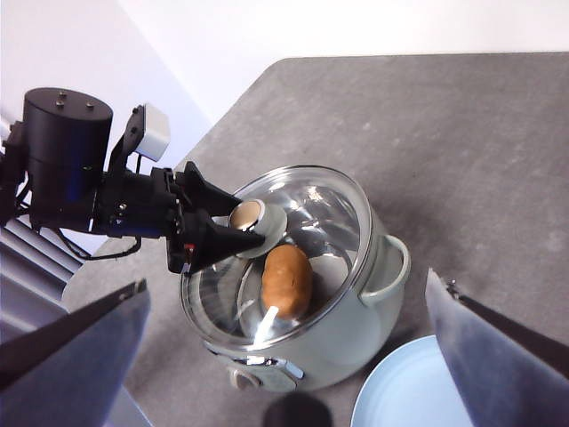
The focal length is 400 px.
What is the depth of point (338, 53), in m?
0.93
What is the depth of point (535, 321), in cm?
40.6
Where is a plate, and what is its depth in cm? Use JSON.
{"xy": [410, 390], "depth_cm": 41.8}
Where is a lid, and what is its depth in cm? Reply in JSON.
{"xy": [324, 205], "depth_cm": 49.7}
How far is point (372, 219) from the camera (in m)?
0.41
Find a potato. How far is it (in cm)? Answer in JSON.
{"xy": [287, 275], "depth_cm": 44.8}
